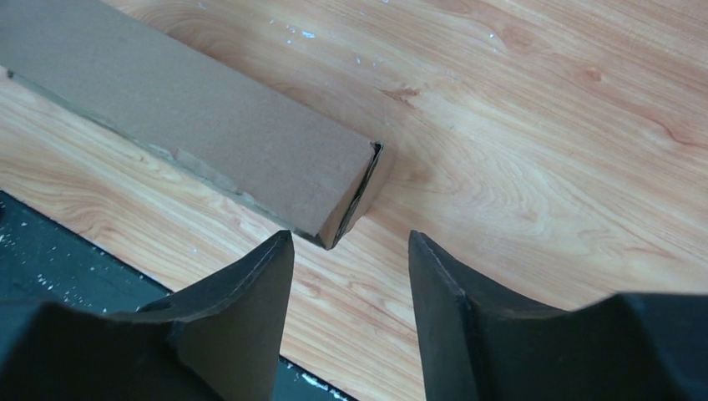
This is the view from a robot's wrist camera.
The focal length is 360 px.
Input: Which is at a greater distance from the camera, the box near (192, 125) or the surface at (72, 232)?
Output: surface at (72, 232)
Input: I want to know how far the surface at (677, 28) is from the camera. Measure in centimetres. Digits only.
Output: 20.0
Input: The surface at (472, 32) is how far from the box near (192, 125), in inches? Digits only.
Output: 6.8
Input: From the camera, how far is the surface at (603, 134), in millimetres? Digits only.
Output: 212
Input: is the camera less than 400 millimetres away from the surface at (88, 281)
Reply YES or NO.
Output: YES
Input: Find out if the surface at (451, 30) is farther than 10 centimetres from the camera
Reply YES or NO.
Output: YES
